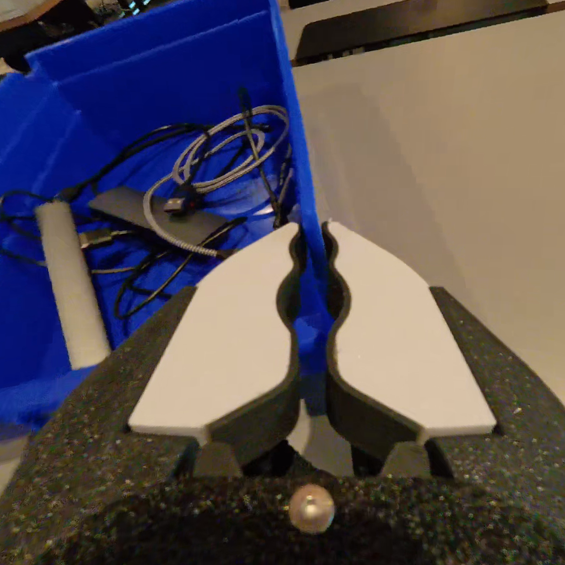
The spot at pixel (559, 289) — depth?

Approximately 169mm

What's the camera depth reading for the spot at pixel (473, 486)?

Approximately 56mm

What's the distance from my viewpoint to the spot at pixel (254, 309)?

Approximately 91mm

Let me know the depth of the spot at pixel (457, 341).

Approximately 79mm

What's the camera's distance to the spot at pixel (483, 126)?

Approximately 248mm

At what distance from the camera does the spot at pixel (492, 476) appear?

Approximately 57mm

Give me the depth of the spot at pixel (7, 0).

Approximately 1991mm

what's the real distance the spot at pixel (473, 486) to the spot at pixel (457, 341)

Approximately 31mm

